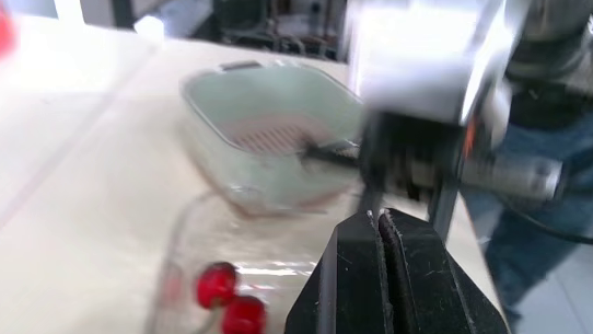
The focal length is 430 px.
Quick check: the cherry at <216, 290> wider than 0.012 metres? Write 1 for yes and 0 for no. 1
